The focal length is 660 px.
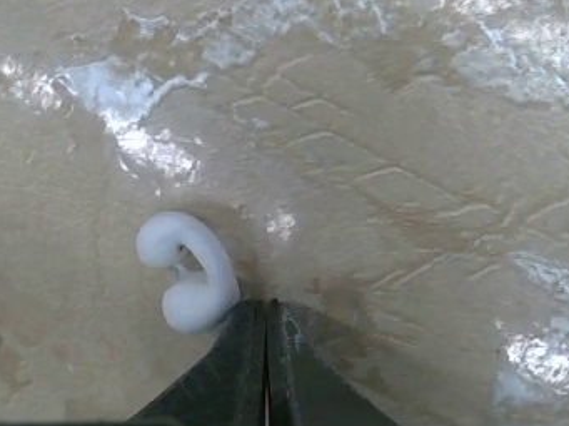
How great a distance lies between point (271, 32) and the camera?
0.14 m

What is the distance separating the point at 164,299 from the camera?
0.506 ft

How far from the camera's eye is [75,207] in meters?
0.15

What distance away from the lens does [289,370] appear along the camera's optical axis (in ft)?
0.33

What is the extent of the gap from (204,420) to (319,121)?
0.08m

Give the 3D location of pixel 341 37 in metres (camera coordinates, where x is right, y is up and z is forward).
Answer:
(0.012, 0.036, 0.137)

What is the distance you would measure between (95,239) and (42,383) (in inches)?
1.68

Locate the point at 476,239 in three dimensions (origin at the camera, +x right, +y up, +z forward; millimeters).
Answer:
(41, -6, 140)

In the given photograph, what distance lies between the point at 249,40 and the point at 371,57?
0.085ft

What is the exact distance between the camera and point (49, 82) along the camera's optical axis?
15.1 cm

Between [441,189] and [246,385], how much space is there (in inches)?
2.63

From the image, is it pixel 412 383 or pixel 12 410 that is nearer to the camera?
pixel 412 383

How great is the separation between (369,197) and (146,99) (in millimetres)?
54

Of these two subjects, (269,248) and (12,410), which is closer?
(269,248)

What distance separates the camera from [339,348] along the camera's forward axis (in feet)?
0.49

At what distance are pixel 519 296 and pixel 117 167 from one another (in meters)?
0.09

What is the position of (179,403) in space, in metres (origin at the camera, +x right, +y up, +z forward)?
(-0.014, -0.025, 0.086)

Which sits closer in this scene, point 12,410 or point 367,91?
point 367,91

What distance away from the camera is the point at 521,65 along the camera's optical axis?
0.13 meters

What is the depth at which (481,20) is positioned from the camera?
0.432 ft

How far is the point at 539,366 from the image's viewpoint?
0.14 m
